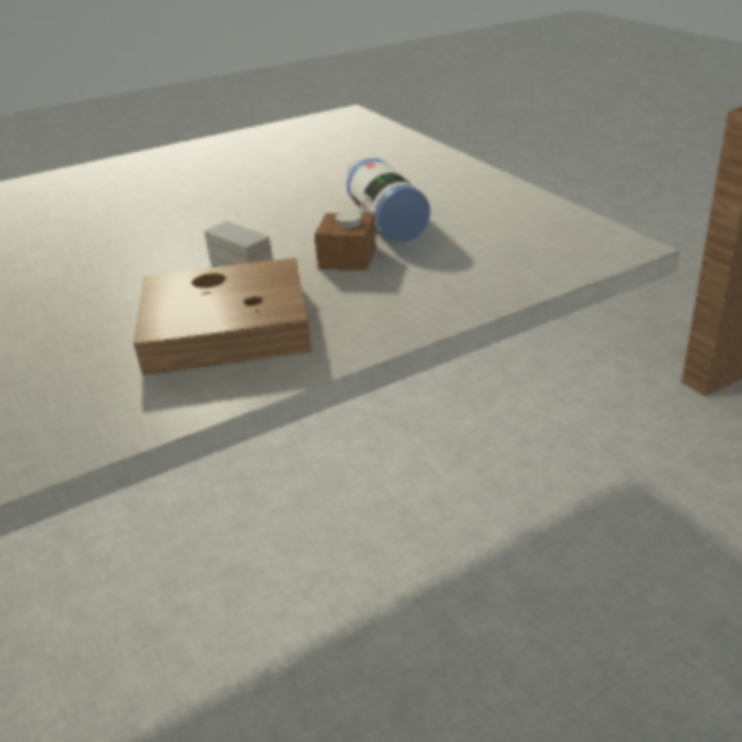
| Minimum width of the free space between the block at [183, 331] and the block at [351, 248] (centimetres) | 4.5 cm |
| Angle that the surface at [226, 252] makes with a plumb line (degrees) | 1° |
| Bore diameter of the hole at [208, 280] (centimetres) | 3.8 cm |
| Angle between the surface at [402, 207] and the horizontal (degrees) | 90° |
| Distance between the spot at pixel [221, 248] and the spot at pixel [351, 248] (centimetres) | 15.5 cm |
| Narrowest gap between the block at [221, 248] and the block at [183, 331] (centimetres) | 3.0 cm |
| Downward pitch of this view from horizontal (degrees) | 33° |
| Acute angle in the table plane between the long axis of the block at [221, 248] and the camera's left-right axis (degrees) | 43° |
